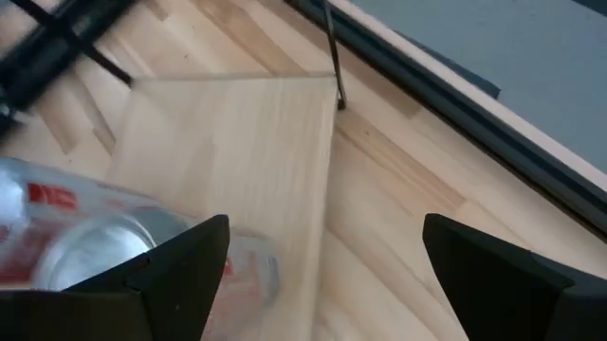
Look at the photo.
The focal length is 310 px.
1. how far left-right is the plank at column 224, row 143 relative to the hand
7.4 cm left
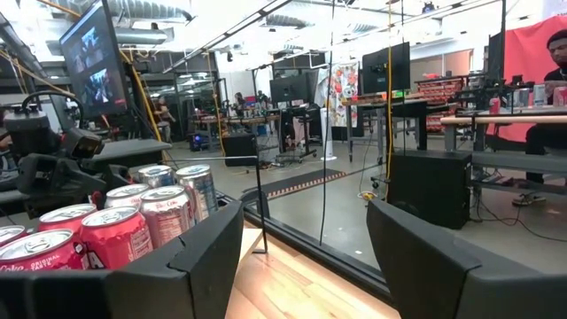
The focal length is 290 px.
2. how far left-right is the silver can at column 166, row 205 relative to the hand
15.3 cm left
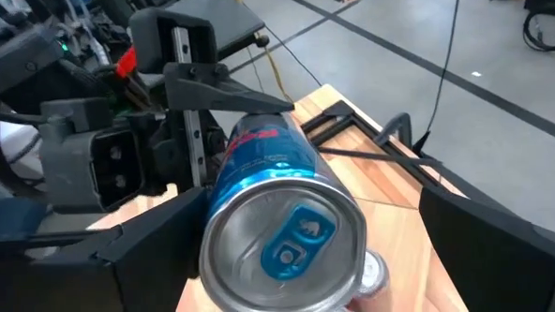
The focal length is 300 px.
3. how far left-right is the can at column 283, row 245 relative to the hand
1.2 cm left
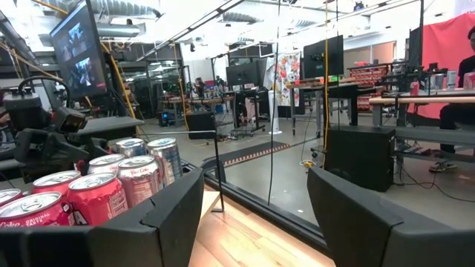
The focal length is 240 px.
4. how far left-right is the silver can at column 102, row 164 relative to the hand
22.2 cm left
